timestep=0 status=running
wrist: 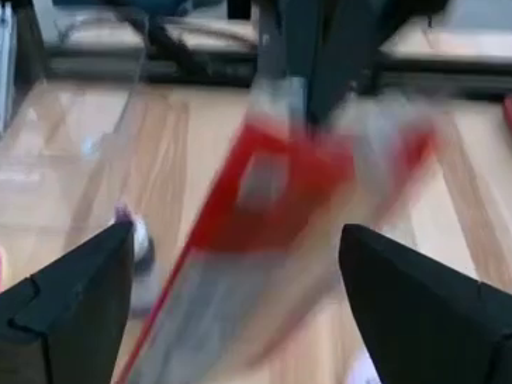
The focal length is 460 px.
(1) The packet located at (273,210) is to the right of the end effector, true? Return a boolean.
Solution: true
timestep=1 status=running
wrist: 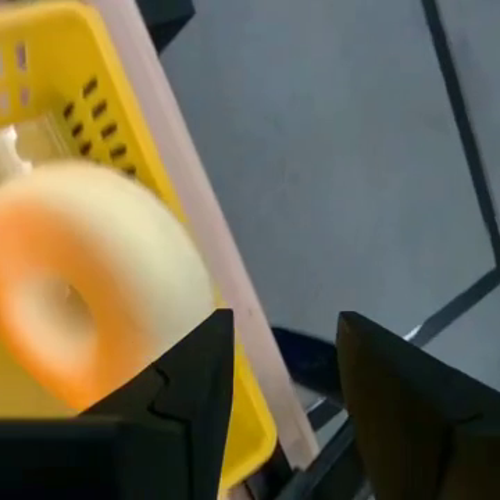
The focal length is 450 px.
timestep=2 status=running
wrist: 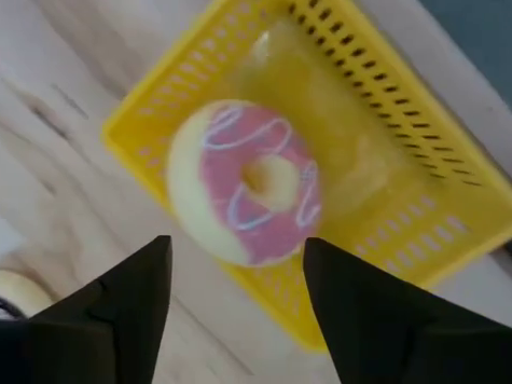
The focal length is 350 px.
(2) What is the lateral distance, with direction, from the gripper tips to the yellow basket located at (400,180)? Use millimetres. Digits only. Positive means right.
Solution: 98
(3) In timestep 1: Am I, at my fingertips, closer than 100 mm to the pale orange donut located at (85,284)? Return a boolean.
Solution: true
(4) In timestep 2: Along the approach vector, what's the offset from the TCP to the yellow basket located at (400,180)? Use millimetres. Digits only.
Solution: 89
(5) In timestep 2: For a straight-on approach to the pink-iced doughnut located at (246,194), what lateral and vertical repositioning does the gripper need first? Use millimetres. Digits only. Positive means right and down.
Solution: (7, -2)
